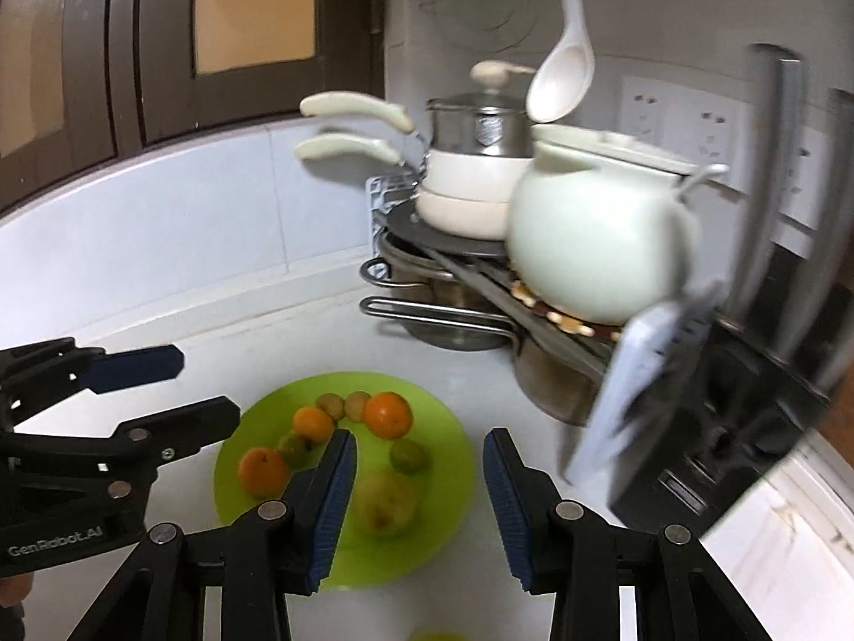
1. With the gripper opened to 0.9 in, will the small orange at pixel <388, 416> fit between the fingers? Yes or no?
no
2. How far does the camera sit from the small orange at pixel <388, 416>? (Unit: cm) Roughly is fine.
about 31 cm
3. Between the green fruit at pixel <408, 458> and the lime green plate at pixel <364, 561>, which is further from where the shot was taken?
the green fruit
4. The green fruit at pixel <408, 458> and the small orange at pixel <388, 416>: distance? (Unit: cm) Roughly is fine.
about 4 cm
